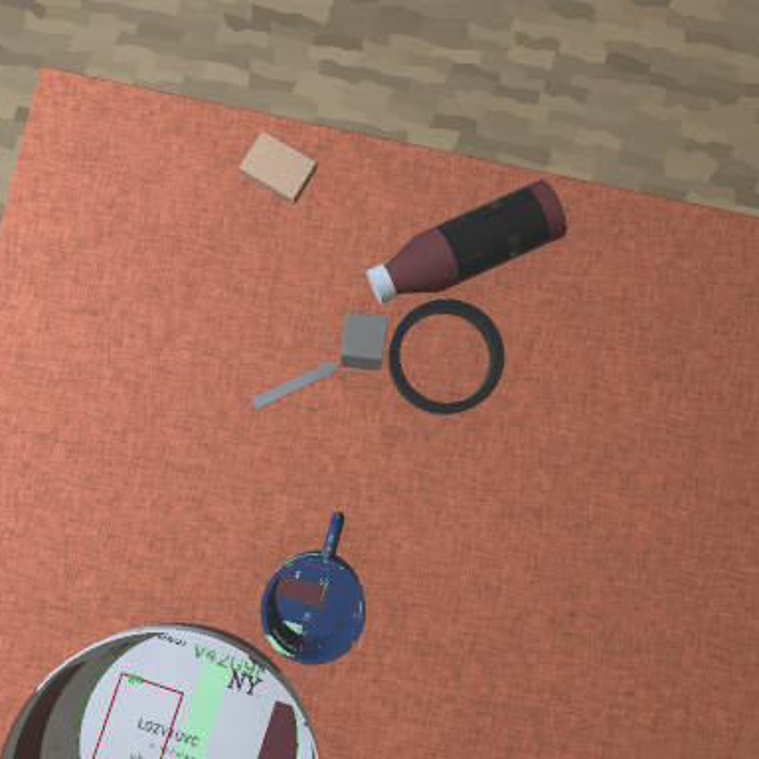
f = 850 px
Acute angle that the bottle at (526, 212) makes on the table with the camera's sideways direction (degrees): 25
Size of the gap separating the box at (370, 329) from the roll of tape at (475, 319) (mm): 6
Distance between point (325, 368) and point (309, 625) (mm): 207
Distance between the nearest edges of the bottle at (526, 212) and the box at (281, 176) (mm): 87
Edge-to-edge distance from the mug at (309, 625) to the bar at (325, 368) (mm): 106
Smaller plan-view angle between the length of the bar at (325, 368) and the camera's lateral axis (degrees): 26
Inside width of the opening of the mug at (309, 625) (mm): 69
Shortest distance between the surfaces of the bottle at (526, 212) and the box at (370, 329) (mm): 18
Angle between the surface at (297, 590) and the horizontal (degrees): 0
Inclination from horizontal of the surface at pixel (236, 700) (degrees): 0
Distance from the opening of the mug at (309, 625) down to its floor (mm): 68
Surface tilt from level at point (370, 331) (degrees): 0
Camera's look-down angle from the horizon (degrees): 84
